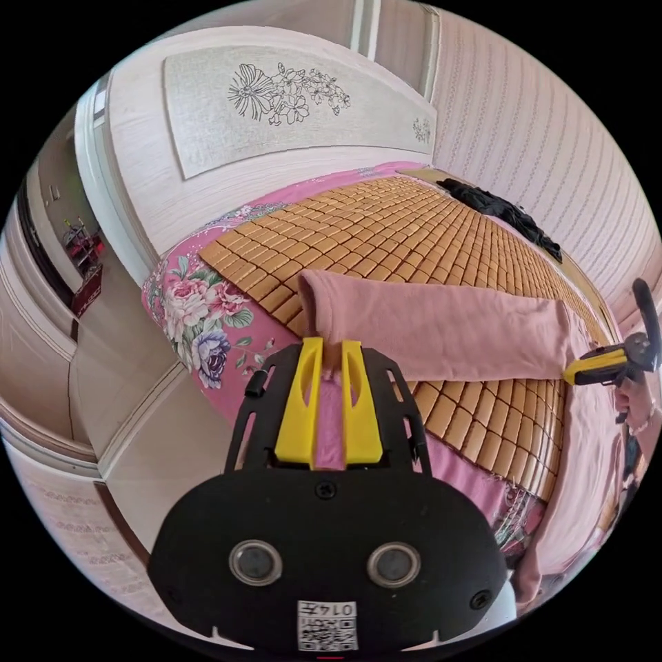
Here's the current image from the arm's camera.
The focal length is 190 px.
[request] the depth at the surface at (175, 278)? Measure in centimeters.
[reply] 25.0 centimeters
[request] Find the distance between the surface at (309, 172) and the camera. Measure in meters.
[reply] 0.469 meters
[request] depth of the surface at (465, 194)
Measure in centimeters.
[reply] 58.7 centimeters
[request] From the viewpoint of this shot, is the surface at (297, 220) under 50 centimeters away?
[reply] yes
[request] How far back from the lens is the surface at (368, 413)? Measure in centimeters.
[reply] 7.6 centimeters
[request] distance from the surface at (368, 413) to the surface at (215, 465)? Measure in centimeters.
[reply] 79.8 centimeters
